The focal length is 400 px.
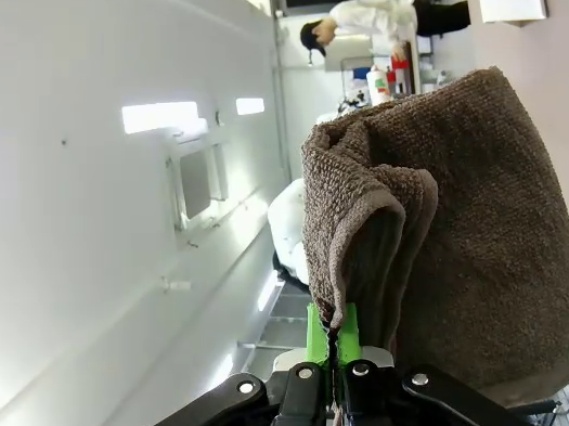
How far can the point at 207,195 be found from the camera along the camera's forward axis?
3.49 m

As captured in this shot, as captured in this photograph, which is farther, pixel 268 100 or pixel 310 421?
pixel 268 100

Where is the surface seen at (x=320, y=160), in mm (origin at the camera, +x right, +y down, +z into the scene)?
(12, -18, 133)

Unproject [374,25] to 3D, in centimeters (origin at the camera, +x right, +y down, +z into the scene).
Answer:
(57.0, -114.6, 221.2)

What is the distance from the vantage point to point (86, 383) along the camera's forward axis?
5.991ft

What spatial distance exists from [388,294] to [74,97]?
216.2 centimetres

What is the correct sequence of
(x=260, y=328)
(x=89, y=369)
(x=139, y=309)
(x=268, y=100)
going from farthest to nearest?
1. (x=268, y=100)
2. (x=260, y=328)
3. (x=139, y=309)
4. (x=89, y=369)

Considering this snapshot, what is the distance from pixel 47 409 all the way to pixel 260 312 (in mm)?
3262

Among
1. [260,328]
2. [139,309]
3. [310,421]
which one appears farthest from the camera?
[260,328]

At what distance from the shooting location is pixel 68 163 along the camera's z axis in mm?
1820

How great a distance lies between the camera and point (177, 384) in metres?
2.77

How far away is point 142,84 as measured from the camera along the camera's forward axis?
8.190 feet

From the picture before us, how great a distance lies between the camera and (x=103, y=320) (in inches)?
80.34

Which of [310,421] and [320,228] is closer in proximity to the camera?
[310,421]

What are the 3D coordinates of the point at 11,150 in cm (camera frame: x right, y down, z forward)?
(-120.2, -28.0, 144.4)

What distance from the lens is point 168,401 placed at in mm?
2615

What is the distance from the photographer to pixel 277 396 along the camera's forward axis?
3.89 inches

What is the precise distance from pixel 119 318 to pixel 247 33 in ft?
12.98

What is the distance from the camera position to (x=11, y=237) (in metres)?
1.44

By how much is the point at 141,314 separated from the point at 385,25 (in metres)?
2.38

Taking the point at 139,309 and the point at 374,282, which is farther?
the point at 139,309

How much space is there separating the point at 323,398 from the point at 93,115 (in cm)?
228.7

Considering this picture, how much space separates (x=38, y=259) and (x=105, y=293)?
557mm
